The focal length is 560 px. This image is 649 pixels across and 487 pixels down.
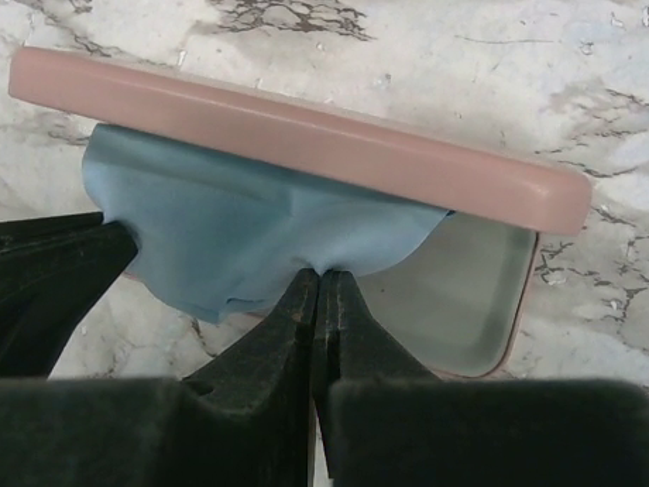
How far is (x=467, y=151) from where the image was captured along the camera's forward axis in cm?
12.4

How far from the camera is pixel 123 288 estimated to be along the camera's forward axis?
0.241 metres

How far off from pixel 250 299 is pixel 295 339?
0.234 ft

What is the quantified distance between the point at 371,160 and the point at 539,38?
0.111 metres

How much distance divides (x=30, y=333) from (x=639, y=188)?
19.7cm

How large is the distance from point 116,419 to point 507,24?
20.5 cm

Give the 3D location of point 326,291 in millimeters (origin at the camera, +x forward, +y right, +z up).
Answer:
(127, 1, -11)

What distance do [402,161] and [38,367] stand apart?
0.359 ft

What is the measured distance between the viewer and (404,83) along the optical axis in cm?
20.8

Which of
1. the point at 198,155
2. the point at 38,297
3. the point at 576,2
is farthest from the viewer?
the point at 576,2

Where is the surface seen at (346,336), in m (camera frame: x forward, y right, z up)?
(0.097, 0.004, -0.016)

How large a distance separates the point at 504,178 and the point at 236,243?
0.080 meters

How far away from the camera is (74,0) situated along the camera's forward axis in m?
0.238

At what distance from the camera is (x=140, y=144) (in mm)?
166

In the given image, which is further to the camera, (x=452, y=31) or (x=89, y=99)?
(x=452, y=31)

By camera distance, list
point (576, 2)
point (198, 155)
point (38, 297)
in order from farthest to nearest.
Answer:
point (576, 2) → point (198, 155) → point (38, 297)

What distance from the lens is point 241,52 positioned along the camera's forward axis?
22.2 centimetres

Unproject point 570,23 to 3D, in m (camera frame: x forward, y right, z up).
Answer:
(0.193, 0.090, 0.080)

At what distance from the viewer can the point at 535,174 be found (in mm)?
121

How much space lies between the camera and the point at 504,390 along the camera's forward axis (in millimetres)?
34

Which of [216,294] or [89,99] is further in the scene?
[216,294]

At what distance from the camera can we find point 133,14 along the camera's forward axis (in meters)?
0.232

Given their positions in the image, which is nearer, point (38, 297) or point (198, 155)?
point (38, 297)
